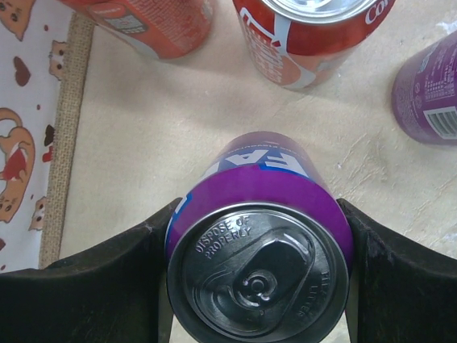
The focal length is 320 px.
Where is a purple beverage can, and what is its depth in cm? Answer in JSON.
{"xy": [259, 250], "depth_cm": 9.2}
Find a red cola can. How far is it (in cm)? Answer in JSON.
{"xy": [303, 23], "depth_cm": 10.4}
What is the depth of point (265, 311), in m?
0.096
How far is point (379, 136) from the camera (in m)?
0.218
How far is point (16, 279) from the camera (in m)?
0.047
